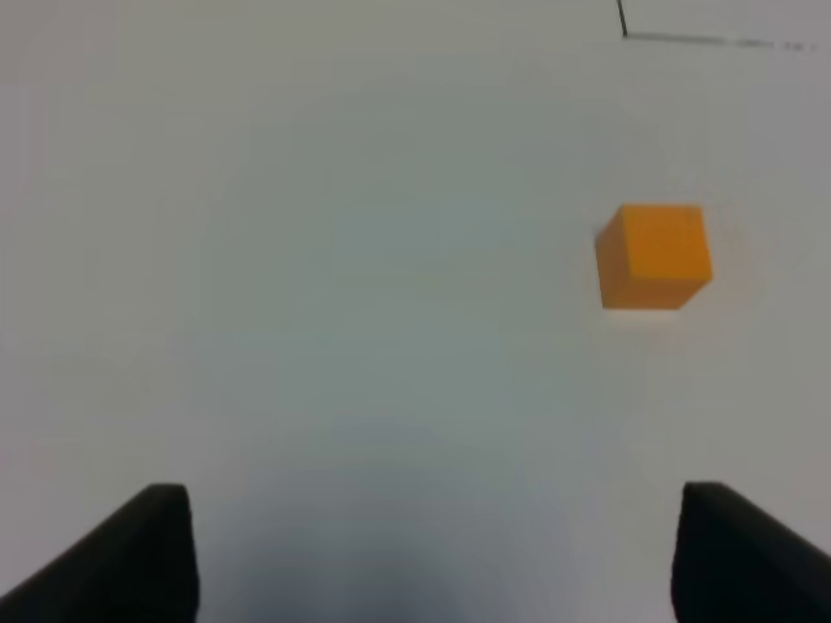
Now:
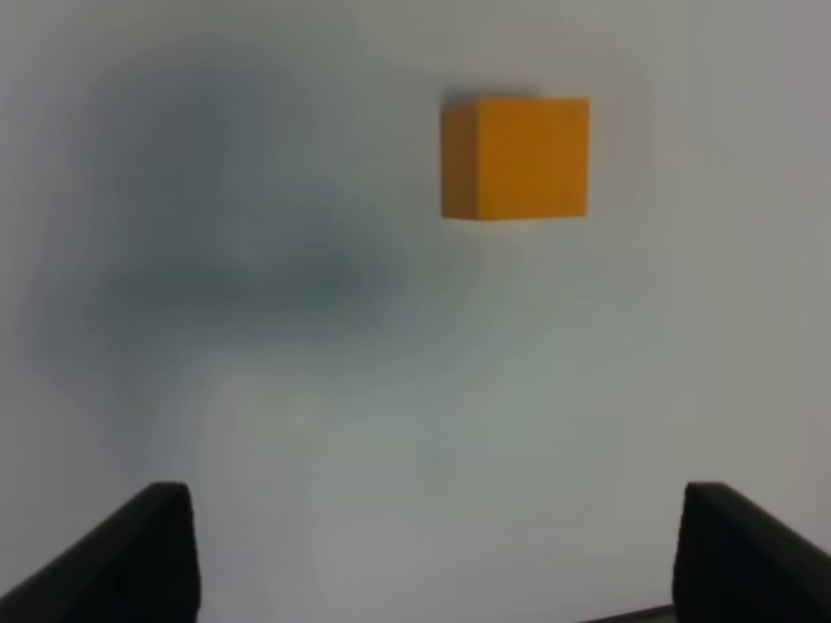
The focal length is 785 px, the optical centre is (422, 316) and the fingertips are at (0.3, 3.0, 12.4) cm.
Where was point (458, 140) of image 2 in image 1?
[610, 244]
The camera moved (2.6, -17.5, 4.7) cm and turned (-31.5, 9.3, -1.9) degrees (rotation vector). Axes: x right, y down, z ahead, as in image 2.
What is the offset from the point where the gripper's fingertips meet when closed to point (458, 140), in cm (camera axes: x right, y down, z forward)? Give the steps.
Same point in image 1: (610, 244)
Lens distortion: small
With the camera's turn undone = (610, 244) rotated by (31.5, -9.3, 1.9) degrees = (515, -254)
Shift in y = -254 - 140 = -394 px
Pixels from centre = -254 - 316 = -570 px
Depth = (focal length * move down - pixels from centre * move ahead) / shift = (785 * (-17.5) - (-570) * 4.7) / (-394) = (-13737.5 - (-2679)) / (-394) = -11058.5 / (-394) = 28.1 cm
Right of the camera = (x - centre x) * depth / focal length = (458 - 422) * 28.1 / 785 = 1.3 cm
Down from the camera = (y - centre y) * depth / focal length = (140 - 316) * 28.1 / 785 = -6.3 cm
From the fingertips = (right, down, depth) - fingertips = (1.3, -6.3, 28.1) - (0.3, 3.0, 12.4) = (1.0, -9.3, 15.7) cm
Would closing now pinch that exact spot? no
